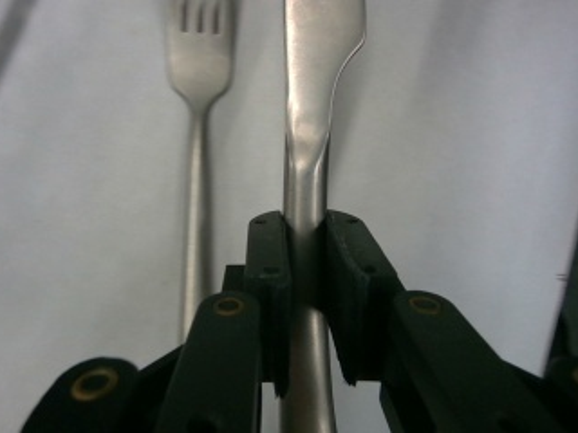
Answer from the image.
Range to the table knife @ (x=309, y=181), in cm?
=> It's 9.2 cm away.
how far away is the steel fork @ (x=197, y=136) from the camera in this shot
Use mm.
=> That's 139 mm.
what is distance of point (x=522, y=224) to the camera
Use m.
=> Somewhere near 0.155 m.
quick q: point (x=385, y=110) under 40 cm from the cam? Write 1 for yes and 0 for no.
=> 1
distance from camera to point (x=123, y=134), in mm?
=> 135 mm.
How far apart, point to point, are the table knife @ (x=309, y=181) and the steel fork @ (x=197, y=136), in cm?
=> Around 6.3 cm, point to point.
